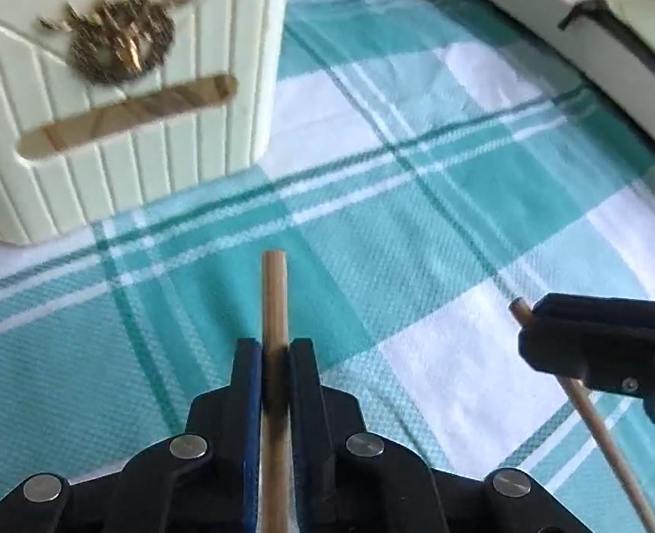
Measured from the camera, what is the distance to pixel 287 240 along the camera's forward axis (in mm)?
226

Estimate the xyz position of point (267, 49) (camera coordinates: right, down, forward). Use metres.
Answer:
(-0.024, -0.093, 0.189)

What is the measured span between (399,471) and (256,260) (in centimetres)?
15.0

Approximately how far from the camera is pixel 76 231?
8.06 inches

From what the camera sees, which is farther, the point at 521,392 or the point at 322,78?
the point at 322,78

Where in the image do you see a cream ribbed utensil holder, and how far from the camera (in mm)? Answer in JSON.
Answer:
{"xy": [105, 61], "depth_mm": 144}

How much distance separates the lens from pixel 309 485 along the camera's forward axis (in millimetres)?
79

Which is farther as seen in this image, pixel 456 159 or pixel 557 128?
pixel 557 128

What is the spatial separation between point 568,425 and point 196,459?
19.0cm

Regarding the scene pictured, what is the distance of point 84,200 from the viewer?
193mm

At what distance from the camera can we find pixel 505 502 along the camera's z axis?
0.070 m

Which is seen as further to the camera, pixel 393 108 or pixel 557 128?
pixel 557 128

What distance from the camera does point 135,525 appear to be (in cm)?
6.2

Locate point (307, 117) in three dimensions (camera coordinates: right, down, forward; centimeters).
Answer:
(-1.1, -8.9, 27.6)

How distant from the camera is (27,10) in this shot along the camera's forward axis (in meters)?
0.111

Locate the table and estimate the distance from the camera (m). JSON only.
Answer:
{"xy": [427, 215], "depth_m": 0.252}

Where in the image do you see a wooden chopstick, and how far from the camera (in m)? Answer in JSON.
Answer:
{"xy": [274, 292], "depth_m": 0.135}

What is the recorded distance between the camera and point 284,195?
9.48 inches

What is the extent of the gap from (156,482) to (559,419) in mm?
194

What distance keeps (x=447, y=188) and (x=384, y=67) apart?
0.116 metres
